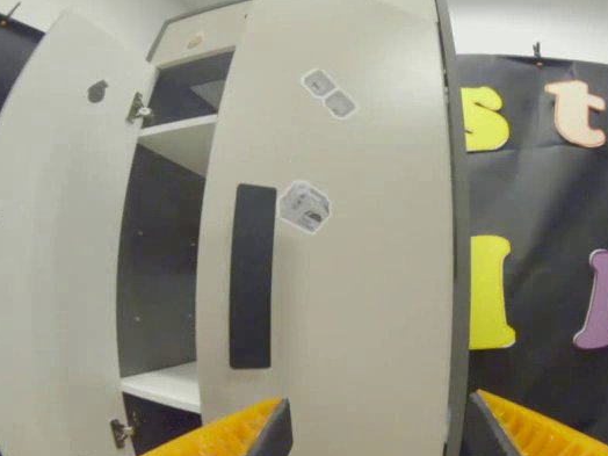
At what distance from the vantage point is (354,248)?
351mm

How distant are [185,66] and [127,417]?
684mm

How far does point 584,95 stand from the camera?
843 mm

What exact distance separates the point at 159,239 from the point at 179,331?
0.209 m

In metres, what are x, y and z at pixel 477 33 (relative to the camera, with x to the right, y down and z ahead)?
(0.601, -0.849, 1.106)

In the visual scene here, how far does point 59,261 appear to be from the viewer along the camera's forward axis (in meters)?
0.428

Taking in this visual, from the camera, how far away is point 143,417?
1.739ft

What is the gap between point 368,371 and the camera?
0.333 m

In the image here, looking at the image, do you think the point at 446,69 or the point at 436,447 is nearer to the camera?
the point at 436,447

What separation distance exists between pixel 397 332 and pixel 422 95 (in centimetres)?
30.8

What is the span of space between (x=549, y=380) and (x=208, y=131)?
3.286 ft

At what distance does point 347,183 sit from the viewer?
359 mm

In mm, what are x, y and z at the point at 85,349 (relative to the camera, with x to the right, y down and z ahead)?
(-329, 189, 451)

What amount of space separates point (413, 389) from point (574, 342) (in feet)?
2.292

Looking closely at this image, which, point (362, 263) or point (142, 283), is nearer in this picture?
point (362, 263)

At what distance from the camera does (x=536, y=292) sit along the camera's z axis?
2.558ft

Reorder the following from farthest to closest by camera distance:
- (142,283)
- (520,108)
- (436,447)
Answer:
1. (520,108)
2. (142,283)
3. (436,447)

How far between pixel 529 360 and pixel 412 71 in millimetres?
817

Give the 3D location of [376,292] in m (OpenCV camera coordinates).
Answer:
(0.070, 0.071, 0.350)

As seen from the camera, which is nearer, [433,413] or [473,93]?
[433,413]

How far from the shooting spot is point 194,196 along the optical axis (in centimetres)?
76.0

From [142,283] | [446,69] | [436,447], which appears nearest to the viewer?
[436,447]

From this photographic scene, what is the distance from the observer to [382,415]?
32.7 cm
